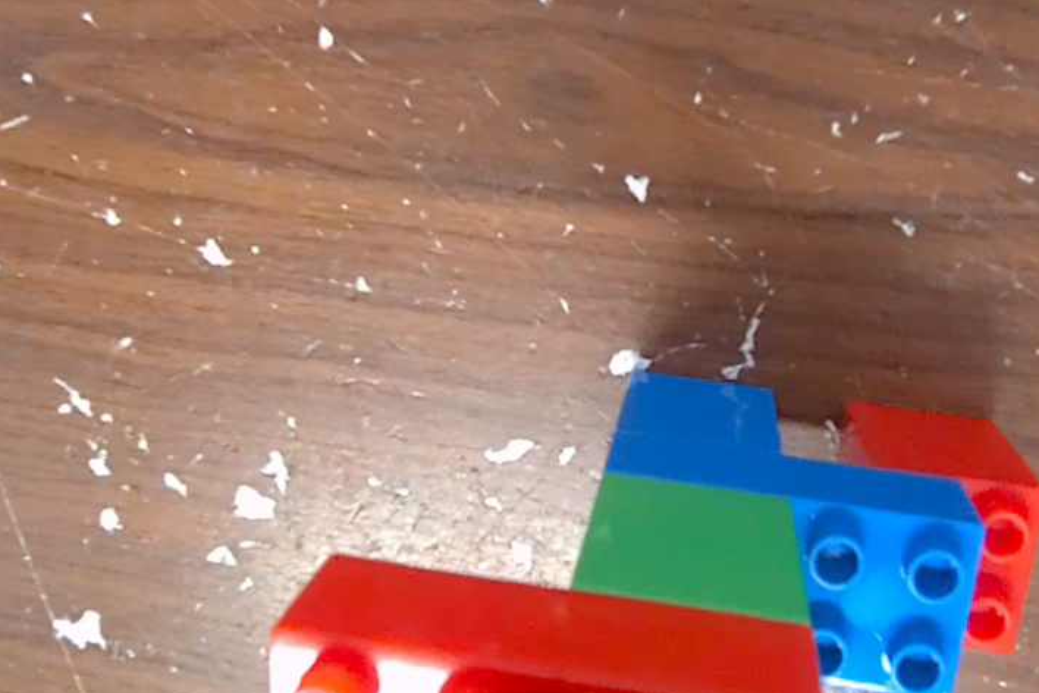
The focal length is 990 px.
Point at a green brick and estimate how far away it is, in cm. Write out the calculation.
Position in the image: (678, 542)
Endpoints: (587, 529), (801, 563)
Apparent size = sqrt((801 - 587)^2 + (563 - 529)^2) = 217 px
True size: about 3.1 cm
Depth = focal length * true size / apparent size = 990 * 3.1 / 217 = 14.1 cm
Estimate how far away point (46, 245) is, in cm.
22.9
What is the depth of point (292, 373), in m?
0.229
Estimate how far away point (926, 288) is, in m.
0.207
